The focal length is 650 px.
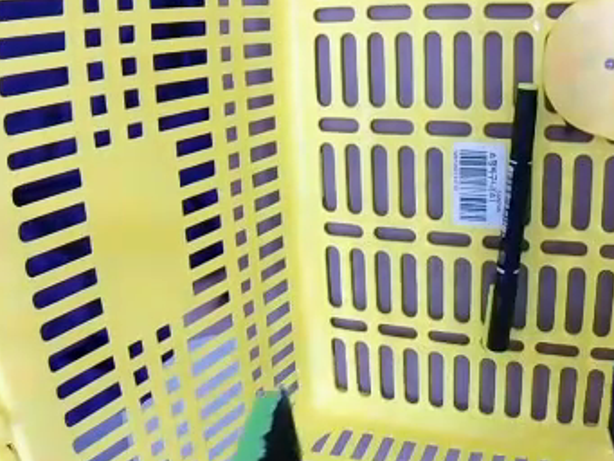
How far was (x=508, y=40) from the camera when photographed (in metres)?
0.27

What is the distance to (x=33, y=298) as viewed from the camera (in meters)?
0.21

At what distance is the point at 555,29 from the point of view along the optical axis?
23.6 centimetres

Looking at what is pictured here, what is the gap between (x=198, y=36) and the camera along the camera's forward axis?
25.8 cm

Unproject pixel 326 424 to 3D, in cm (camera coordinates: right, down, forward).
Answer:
(0.9, 11.0, 36.0)

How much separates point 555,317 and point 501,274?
0.04 metres

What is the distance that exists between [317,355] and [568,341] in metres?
0.14

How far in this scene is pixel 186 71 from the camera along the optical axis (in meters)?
0.26

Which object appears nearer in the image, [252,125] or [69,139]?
[69,139]

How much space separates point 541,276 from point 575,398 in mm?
71

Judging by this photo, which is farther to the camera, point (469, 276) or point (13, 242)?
point (469, 276)

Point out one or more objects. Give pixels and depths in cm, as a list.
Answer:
- tape measure [613,72]: 22.9 cm
- pen [510,216]: 28.1 cm

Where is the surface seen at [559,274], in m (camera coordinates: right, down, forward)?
(0.117, 0.021, 0.288)

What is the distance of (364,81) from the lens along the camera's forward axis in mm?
300

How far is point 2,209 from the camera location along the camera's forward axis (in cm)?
19.4

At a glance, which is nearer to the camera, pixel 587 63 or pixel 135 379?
pixel 587 63

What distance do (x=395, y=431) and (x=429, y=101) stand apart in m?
0.18

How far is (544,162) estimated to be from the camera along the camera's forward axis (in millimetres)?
276
